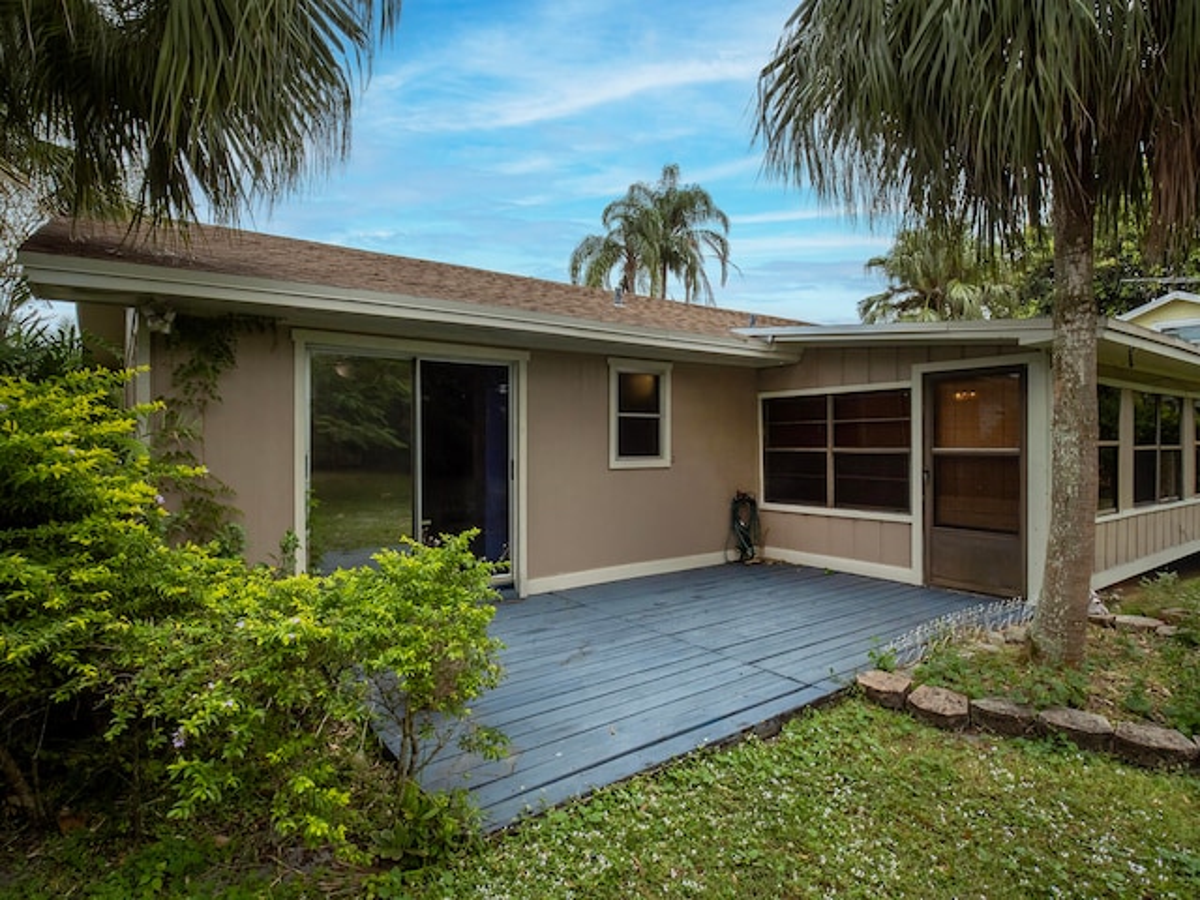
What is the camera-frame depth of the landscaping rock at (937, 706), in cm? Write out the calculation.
Opposite edges: (906, 698), (969, 718)
Real size across the line of sight ≈ 36.5 cm
Size in the image = √((969 - 906)² + (718 - 698)²) = 66 px
Focal length ≈ 650 px
Distance = focal length · real size / size in the image = 650 · 36.5 / 66 = 359.5 cm
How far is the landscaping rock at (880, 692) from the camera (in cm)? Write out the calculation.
Opposite edges: (855, 683), (912, 683)
Real size across the line of sight ≈ 33.2 cm
Size in the image = 912 - 855 = 57 px
Distance = focal length · real size / size in the image = 650 · 33.2 / 57 = 378.6 cm
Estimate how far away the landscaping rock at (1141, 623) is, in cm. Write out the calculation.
Opposite edges: (1113, 619), (1164, 624)
Real size across the line of sight ≈ 39.1 cm
Size in the image = √((1164 - 1113)² + (624 - 619)²) = 51 px
Distance = focal length · real size / size in the image = 650 · 39.1 / 51 = 498.3 cm
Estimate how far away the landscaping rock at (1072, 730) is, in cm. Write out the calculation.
Opposite edges: (1037, 717), (1112, 737)
Real size across the line of sight ≈ 39.5 cm
Size in the image = √((1112 - 1037)² + (737 - 717)²) = 78 px
Distance = focal length · real size / size in the image = 650 · 39.5 / 78 = 329.2 cm
